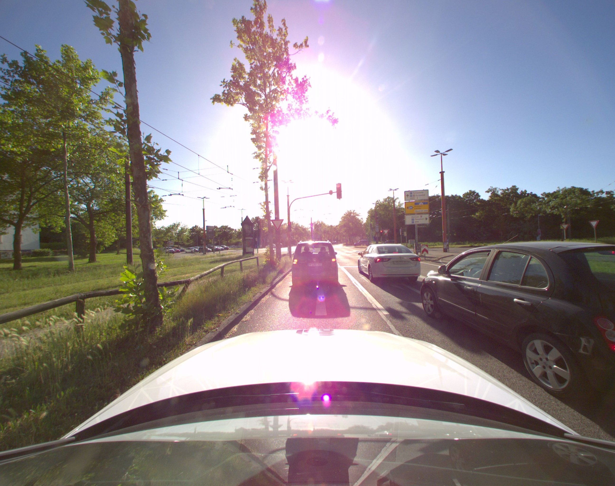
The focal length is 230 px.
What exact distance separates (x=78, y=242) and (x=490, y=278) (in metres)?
50.3

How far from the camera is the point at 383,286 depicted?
7839 mm

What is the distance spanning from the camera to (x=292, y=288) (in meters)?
7.87

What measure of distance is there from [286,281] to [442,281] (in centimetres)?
611

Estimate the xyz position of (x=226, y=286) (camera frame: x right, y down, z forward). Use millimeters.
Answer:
(-2614, 1350, 7077)

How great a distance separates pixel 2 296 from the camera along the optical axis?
7.47 m

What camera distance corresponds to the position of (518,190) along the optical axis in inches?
2388

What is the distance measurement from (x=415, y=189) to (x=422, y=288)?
64.8ft

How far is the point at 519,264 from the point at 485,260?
1.33ft

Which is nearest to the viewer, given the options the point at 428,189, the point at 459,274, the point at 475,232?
the point at 459,274

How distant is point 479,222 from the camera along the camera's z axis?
63206mm

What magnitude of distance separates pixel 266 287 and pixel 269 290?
6.4 inches

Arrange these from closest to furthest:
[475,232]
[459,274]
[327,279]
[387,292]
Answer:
[459,274] → [387,292] → [327,279] → [475,232]

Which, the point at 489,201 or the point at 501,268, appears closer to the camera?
the point at 501,268

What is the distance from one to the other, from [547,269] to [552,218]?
77.1m

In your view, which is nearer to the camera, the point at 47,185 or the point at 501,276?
the point at 501,276

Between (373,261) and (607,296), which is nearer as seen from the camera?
(607,296)

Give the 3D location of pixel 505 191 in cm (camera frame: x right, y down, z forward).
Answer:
(5173, -1322, 6131)

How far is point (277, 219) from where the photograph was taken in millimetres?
14712

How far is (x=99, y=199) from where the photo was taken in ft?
81.7

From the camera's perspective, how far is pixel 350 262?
18085 millimetres

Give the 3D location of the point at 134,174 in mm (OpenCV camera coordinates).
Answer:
(-2837, -1057, 3673)

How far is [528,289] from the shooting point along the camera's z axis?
8.72 feet
